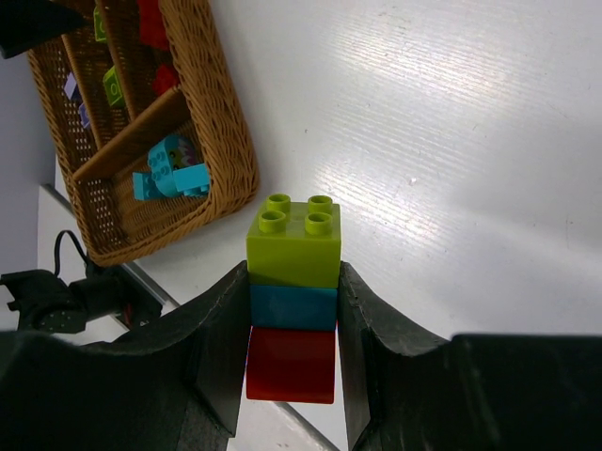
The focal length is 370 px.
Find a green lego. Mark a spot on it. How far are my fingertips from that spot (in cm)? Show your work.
Where the fingertips would meet: at (294, 269), depth ≈ 14.9 cm
Green lego: at (293, 237), depth ≈ 12.2 cm
Ahead = object depth - fingertip depth = 12.2 - 14.9 = -2.7 cm
Right of the fingertips ≈ 0.1 cm
Down from the fingertips ≈ -1.4 cm
Distance = √(ahead² + right² + down²) = √((-2.7)² + 0.1² + (-1.4)²) = 3.0 cm
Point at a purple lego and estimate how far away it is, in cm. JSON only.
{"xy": [71, 96], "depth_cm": 49.1}
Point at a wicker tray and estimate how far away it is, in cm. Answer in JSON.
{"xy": [124, 229], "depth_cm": 51.8}
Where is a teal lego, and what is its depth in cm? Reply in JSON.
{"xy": [280, 307], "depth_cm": 12.9}
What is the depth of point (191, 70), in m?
0.324
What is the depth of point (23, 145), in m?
0.638
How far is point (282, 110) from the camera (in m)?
0.344
